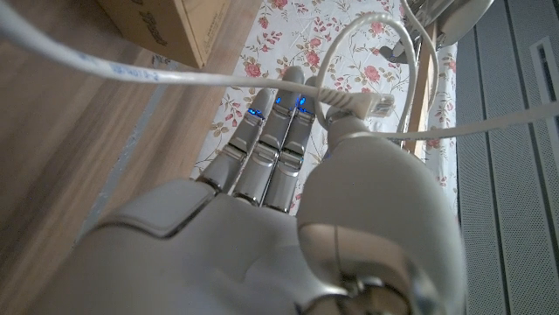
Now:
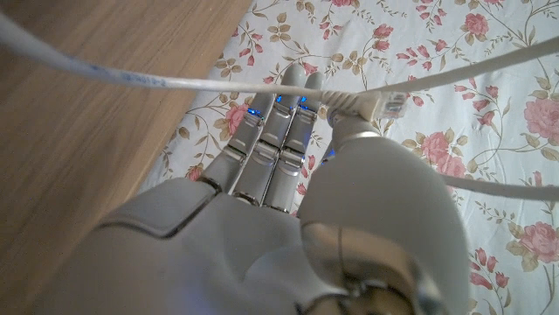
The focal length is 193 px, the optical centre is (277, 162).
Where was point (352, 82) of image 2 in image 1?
hidden
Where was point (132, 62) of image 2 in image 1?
[176, 157]
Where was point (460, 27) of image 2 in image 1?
hidden
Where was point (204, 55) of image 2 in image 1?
[203, 132]
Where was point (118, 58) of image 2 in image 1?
[172, 158]
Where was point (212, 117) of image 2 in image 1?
hidden
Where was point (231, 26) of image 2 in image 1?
[216, 107]
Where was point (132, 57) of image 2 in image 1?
[177, 154]
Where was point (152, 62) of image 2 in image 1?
[183, 151]
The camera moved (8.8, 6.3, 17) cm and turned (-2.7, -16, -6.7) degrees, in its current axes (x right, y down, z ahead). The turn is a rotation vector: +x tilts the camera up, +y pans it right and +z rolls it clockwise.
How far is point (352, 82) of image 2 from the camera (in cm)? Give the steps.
In image 1: hidden, so can't triangulate
Estimated depth ≈ 36.1 cm
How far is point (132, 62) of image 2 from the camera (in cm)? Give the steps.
In image 1: (176, 157)
Lens distortion: small, but non-square pixels can throw off triangulation
Estimated depth ≈ 22.0 cm
